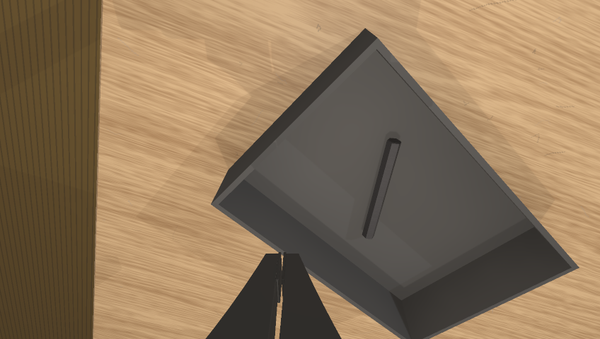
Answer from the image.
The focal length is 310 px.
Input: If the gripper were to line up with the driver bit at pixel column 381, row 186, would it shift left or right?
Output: Right, I think.
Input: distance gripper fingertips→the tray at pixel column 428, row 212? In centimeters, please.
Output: Distance is 12.2 centimeters.
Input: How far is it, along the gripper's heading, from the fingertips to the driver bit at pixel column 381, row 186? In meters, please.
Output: It's 0.067 meters.
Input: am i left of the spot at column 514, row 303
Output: Yes.
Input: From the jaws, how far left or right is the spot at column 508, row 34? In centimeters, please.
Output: 11.3 centimeters right or so.
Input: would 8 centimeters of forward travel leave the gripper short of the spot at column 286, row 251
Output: No.
